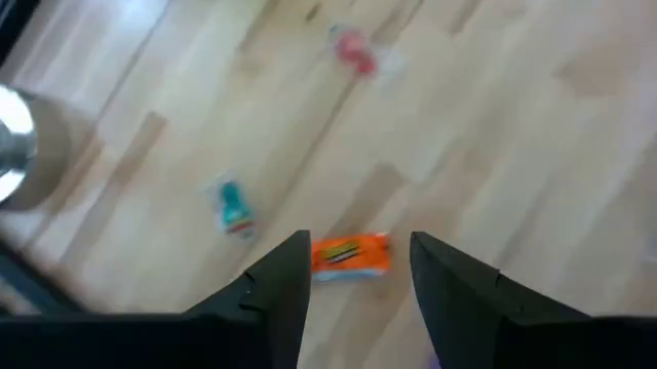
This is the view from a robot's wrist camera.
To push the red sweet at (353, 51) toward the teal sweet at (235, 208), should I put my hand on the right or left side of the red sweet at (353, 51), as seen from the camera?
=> right
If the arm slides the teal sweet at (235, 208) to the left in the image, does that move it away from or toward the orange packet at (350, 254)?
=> away from
